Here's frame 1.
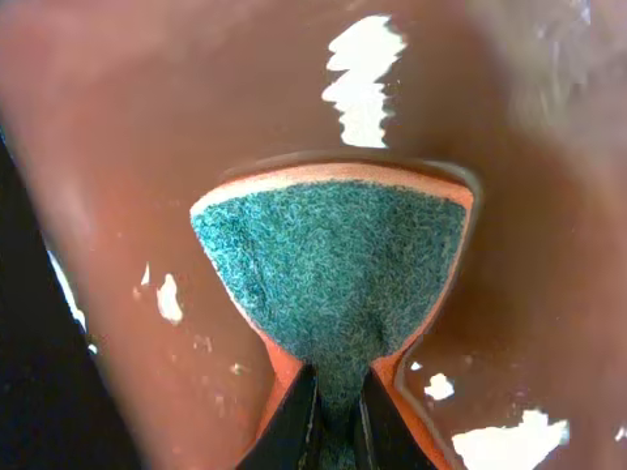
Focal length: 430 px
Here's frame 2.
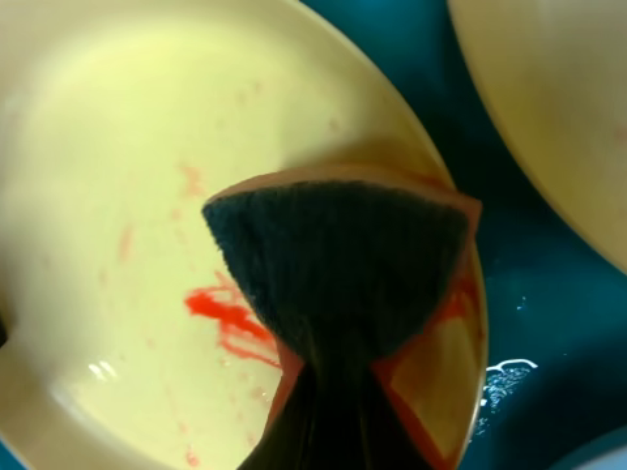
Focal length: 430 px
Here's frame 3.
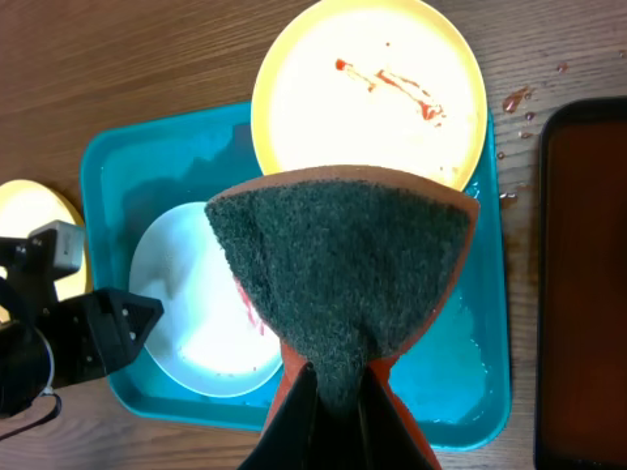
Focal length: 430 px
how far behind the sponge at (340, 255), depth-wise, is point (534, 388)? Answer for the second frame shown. 2.9 centimetres
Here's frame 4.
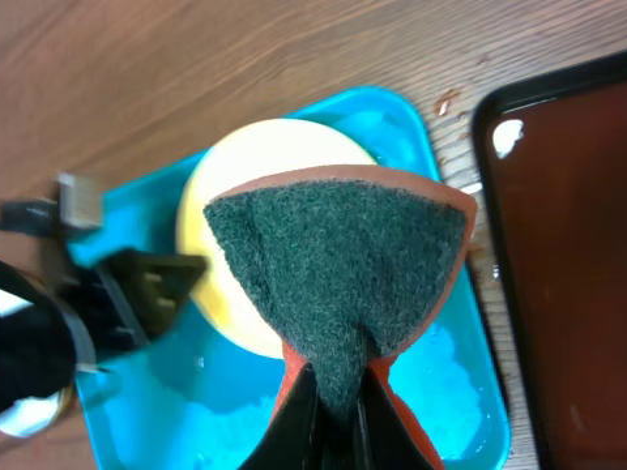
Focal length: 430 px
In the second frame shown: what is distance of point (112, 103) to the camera 13.3 centimetres
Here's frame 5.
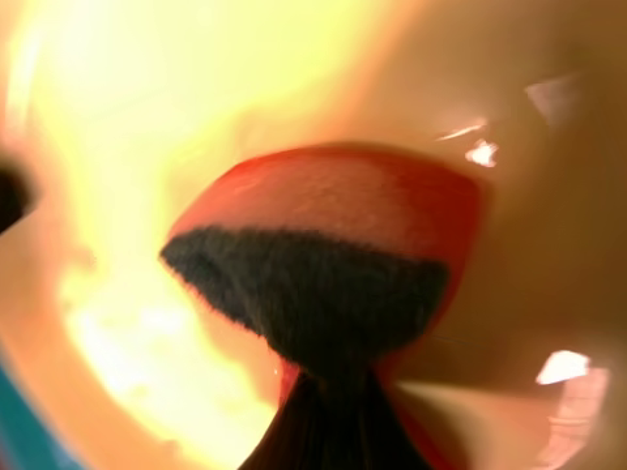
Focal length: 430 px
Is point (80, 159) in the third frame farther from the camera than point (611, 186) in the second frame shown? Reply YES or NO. YES
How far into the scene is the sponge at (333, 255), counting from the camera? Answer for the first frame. 8.0 centimetres
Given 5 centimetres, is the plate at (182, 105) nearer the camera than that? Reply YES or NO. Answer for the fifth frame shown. NO
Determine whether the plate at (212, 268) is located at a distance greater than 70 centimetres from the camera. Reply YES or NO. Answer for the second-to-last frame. NO
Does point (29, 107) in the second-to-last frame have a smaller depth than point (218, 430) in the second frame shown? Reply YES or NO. NO
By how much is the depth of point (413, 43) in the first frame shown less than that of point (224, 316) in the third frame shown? 33.8 centimetres
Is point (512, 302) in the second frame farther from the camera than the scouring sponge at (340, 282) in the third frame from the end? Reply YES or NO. YES
